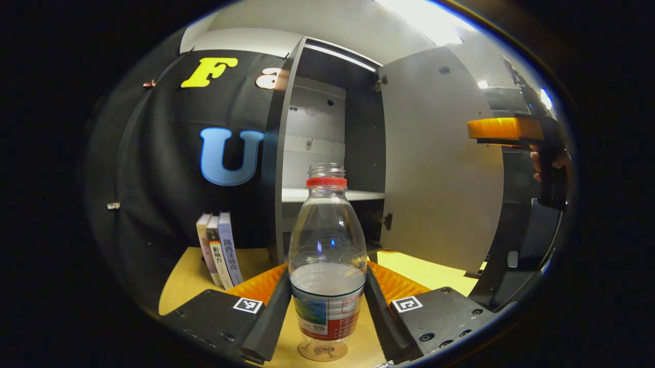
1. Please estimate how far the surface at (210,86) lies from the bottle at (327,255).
1029 mm
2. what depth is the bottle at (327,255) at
98 mm
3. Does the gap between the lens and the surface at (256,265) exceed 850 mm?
Nope
